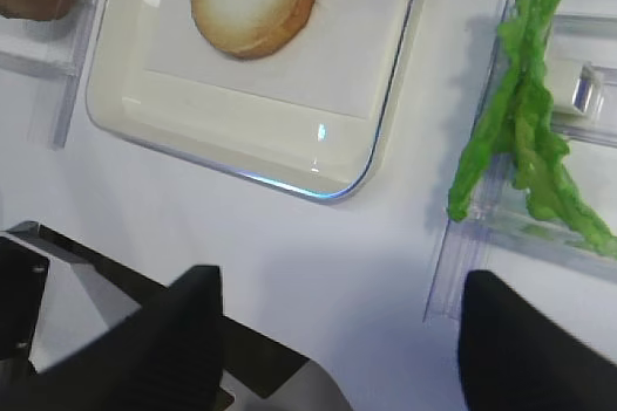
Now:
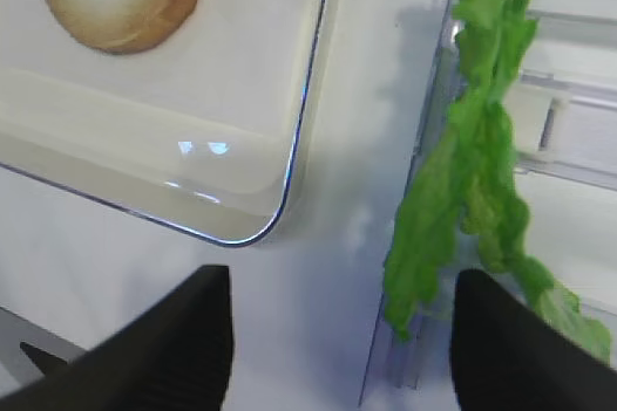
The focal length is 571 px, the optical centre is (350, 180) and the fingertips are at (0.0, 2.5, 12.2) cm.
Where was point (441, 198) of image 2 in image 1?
[495, 127]
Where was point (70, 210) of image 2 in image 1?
[188, 176]
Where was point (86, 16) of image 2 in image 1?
[223, 28]
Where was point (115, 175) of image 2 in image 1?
[233, 151]
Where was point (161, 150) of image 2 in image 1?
[273, 133]
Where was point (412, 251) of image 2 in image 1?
[471, 166]
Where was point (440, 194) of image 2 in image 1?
[494, 125]
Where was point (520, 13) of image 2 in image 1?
out of view
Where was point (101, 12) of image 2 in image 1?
[235, 25]
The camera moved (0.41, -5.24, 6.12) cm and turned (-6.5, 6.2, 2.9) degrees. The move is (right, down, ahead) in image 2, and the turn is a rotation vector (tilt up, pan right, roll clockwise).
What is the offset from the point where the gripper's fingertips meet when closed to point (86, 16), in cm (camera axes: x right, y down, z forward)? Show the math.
Match in image 1: (223, 28)
Lens distortion: small
Without the rotation = (223, 28) rotated by (6.5, -6.2, -2.9) degrees = (140, -41)
Parallax in y = -41 - 16 = -57 px
Pixels from centre = -41 - 180 = -221 px
Depth = (focal length * move down - pixels from centre * move ahead) / parallax = (571 * (-5.24) - (-221) * 6.12) / (-57) = (-2992.04 - (-1352.52)) / (-57) = -1639.52 / (-57) = 28.8 cm
Right of the camera = (x - centre x) * depth / focal length = (86 - 350) * 28.8 / 571 = -13.3 cm
Down from the camera = (y - centre y) * depth / focal length = (16 - 180) * 28.8 / 571 = -8.3 cm
Offset = (right, down, depth) - fingertips = (-13.3, -8.3, 28.8) - (0.0, 2.5, 12.2) = (-13.3, -10.8, 16.6) cm
Between the fingers? no
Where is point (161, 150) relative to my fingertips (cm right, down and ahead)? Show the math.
Match in image 1: (273, 133)
Lens distortion: small
Without the rotation = (273, 133) rotated by (6.5, -6.2, -2.9) degrees = (203, 71)
Parallax in y = 71 - 150 = -79 px
Pixels from centre = 71 - 180 = -109 px
Depth = (focal length * move down - pixels from centre * move ahead) / parallax = (571 * (-5.24) - (-109) * 6.12) / (-79) = (-2992.04 - (-667.08)) / (-79) = -2324.96 / (-79) = 29.4 cm
Right of the camera = (x - centre x) * depth / focal length = (161 - 350) * 29.4 / 571 = -9.7 cm
Down from the camera = (y - centre y) * depth / focal length = (150 - 180) * 29.4 / 571 = -1.5 cm
Offset = (right, down, depth) - fingertips = (-9.7, -1.5, 29.4) - (0.0, 2.5, 12.2) = (-9.7, -4.0, 17.2) cm
Between the fingers? no
